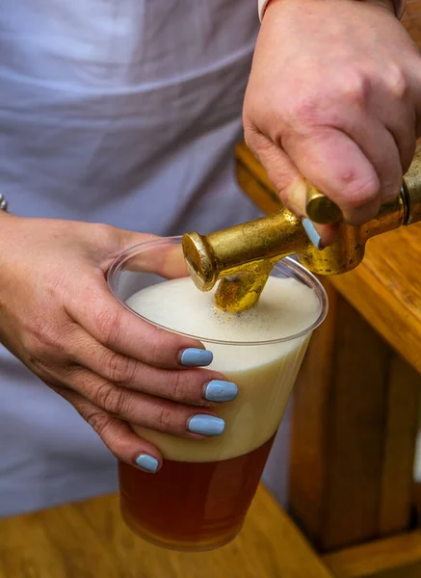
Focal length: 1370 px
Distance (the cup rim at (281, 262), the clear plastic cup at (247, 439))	7.9 centimeters
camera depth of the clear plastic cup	56.5 centimeters
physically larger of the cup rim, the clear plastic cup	the clear plastic cup
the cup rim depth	58.8 centimeters
